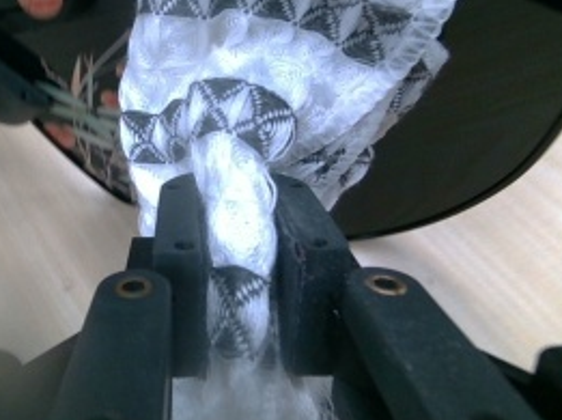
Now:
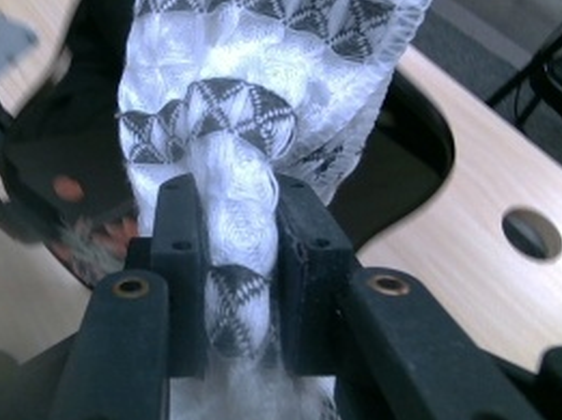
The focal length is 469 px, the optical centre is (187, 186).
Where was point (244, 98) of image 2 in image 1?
moved
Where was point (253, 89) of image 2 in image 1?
moved
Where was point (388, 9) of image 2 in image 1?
moved
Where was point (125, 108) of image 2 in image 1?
moved
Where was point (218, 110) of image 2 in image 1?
moved
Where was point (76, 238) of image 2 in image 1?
[75, 101]
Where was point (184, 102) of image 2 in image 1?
moved
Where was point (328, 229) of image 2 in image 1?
on the gripper
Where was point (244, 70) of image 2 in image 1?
moved
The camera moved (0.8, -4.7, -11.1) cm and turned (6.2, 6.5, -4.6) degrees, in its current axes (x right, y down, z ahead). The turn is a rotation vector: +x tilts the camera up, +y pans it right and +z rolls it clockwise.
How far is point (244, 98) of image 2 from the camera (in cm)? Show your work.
In image 1: it moved, so can't triangulate
Depth by eye ≈ 9.5 cm
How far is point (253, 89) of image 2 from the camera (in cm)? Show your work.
In image 1: it moved, so can't triangulate
Depth by eye ≈ 9.6 cm
